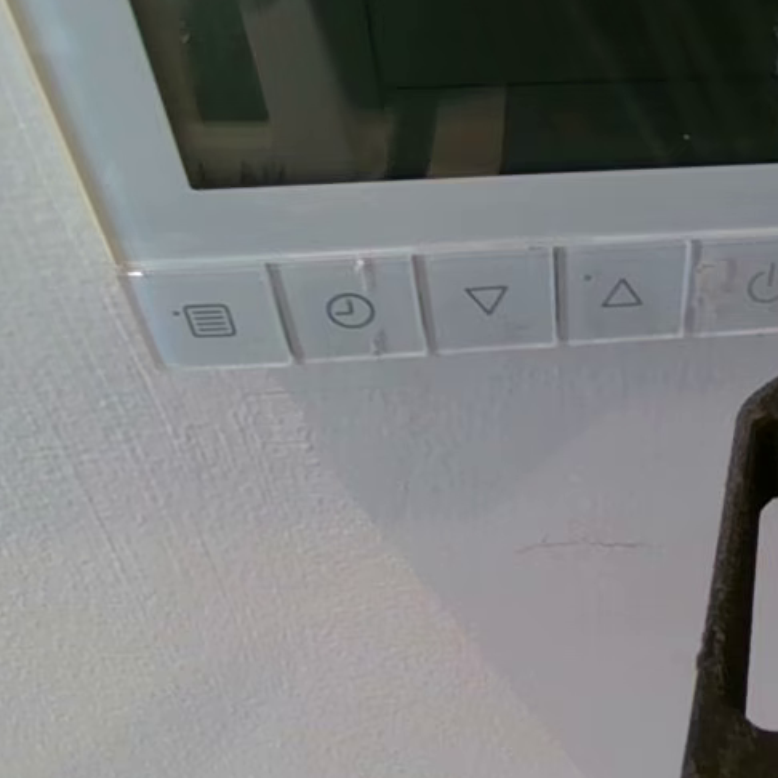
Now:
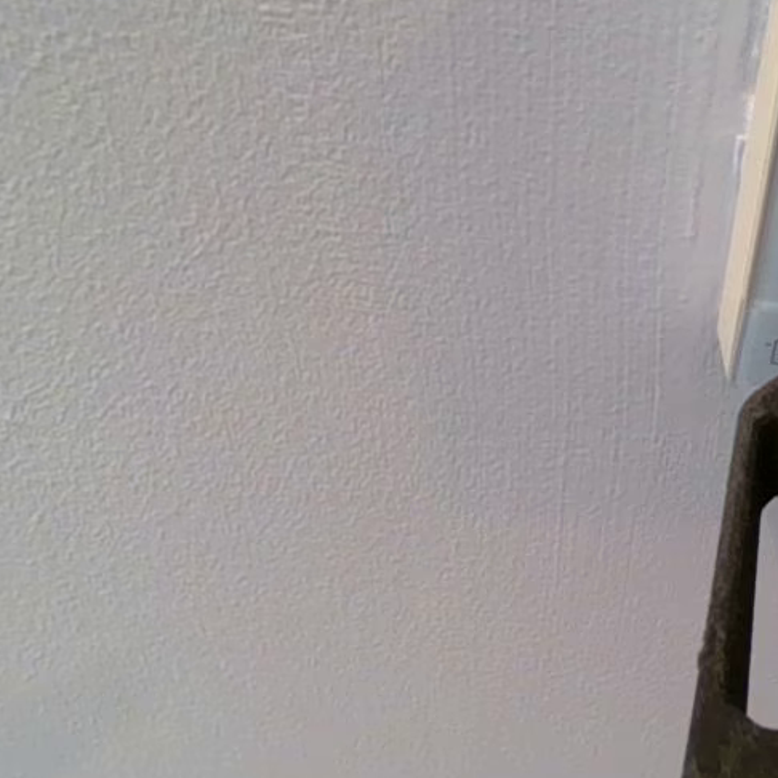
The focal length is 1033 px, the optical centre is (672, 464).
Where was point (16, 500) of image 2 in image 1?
out of view
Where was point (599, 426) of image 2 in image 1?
[92, 425]
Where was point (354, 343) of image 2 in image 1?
out of view
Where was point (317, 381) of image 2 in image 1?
out of view
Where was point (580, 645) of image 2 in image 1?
[201, 668]
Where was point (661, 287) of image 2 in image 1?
[83, 251]
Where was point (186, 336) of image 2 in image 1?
out of view
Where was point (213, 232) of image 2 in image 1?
out of view
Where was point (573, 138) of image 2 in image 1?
out of view
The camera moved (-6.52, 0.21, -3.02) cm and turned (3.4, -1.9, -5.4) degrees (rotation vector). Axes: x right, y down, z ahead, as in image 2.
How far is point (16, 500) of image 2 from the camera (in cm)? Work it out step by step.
In image 1: out of view, so can't triangulate
Depth by eye ≈ 17.5 cm
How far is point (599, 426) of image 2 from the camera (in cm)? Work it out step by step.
In image 1: (92, 425)
Lens distortion: small
Without the rotation = (92, 425) rotated by (-3.4, 1.9, 5.4) degrees = (141, 435)
Parallax in x = 141 - 599 = -458 px
Pixels from centre = 141 - 672 = -531 px
Depth = (focal length · move right - pixels from centre · move ahead) / parallax = (1033 · (-6.52) - (-531) · (-3.02)) / (-458) = (-6735.16 - 1603.62) / (-458) = -8338.78 / (-458) = 18.2 cm
